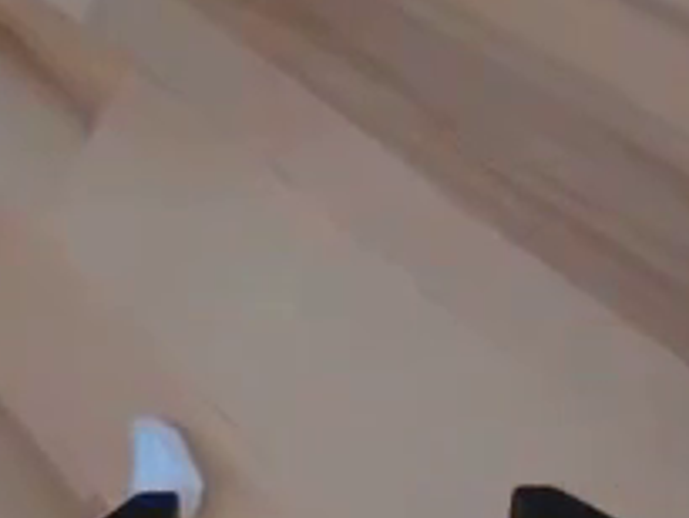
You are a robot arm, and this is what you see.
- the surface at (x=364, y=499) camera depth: 22 centimetres
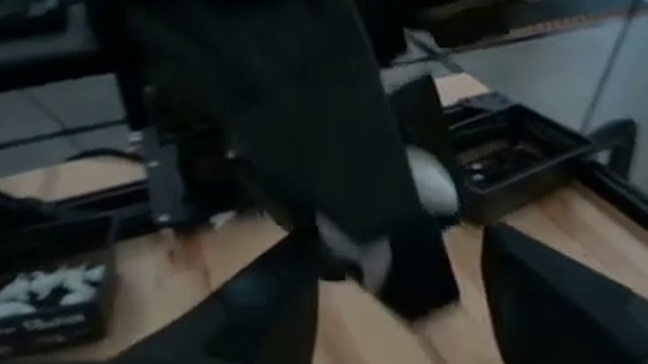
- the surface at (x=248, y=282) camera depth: 8 centimetres
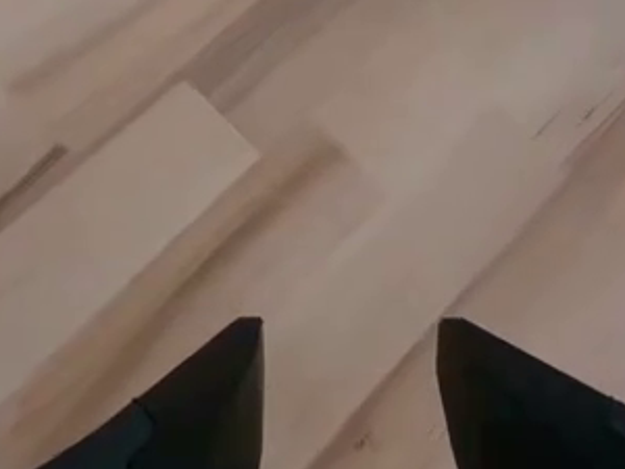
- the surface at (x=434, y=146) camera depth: 28 centimetres
